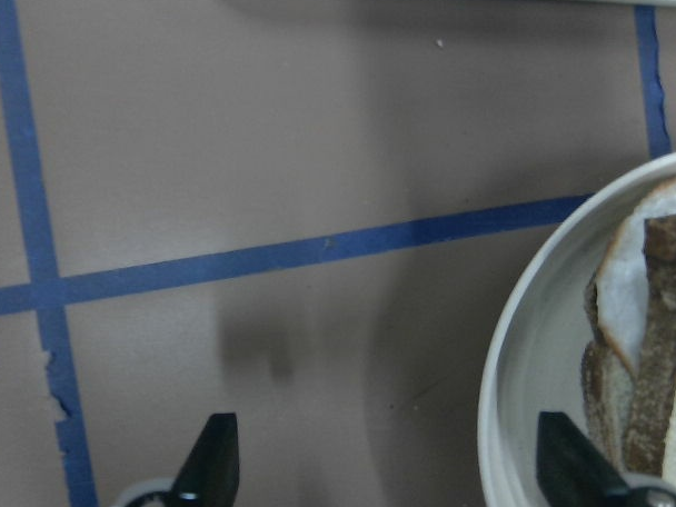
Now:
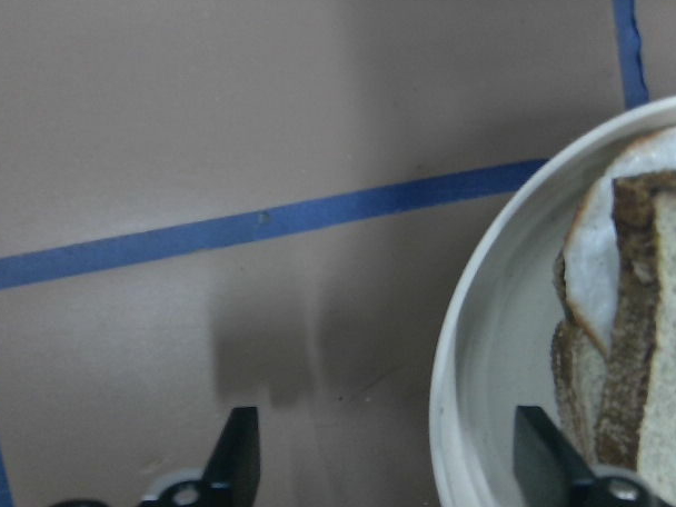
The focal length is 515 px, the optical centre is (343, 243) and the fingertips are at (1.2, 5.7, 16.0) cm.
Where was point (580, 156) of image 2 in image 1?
[613, 197]
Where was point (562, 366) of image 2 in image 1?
[591, 382]
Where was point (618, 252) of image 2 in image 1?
[648, 283]
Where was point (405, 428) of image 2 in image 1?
[449, 435]
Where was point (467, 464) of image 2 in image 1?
[505, 469]
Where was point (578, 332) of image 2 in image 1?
[608, 352]
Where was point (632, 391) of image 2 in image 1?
[658, 405]
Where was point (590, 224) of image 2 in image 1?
[621, 256]
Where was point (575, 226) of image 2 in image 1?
[607, 257]
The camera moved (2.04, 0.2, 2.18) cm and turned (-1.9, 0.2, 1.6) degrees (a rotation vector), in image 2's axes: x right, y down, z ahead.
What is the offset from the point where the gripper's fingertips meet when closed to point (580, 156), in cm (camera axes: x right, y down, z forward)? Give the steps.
Match in image 1: (613, 197)
Lens distortion: small
With the camera's turn undone = (613, 197) rotated by (1.9, -0.2, -1.6) degrees = (610, 172)
Parallax in x = 610 - 580 = 30 px
Pixels from centre = 610 - 343 = 267 px
Depth = (focal length · move right - pixels from centre · move ahead) / parallax = (515 · 2.04 - 267 · 2.18) / 30 = (1050.6 - 582.06) / 30 = 468.54 / 30 = 15.6 cm
Right of the camera = (x - centre x) · depth / focal length = (580 - 343) · 15.6 / 515 = 7.2 cm
Down from the camera = (y - centre y) · depth / focal length = (156 - 243) · 15.6 / 515 = -2.6 cm
From the fingertips = (right, down, depth) - fingertips = (7.2, -2.6, 15.6) - (1.2, 5.7, 16.0) = (6.0, -8.3, -0.4) cm
Is that point where the fingertips would close? no
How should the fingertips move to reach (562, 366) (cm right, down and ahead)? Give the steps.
Match in image 1: (591, 382)
Lens distortion: small
With the camera's turn undone = (591, 382) rotated by (1.9, -0.2, -1.6) degrees = (590, 357)
Parallax in x = 590 - 562 = 28 px
Pixels from centre = 590 - 343 = 247 px
Depth = (focal length · move right - pixels from centre · move ahead) / parallax = (515 · 2.04 - 247 · 2.18) / 28 = (1050.6 - 538.46) / 28 = 512.14 / 28 = 18.3 cm
Right of the camera = (x - centre x) · depth / focal length = (562 - 343) · 18.3 / 515 = 7.8 cm
Down from the camera = (y - centre y) · depth / focal length = (366 - 243) · 18.3 / 515 = 4.4 cm
From the fingertips = (right, down, depth) - fingertips = (7.8, 4.4, 18.3) - (1.2, 5.7, 16.0) = (6.6, -1.3, 2.3) cm
Is that point where the fingertips would close? no
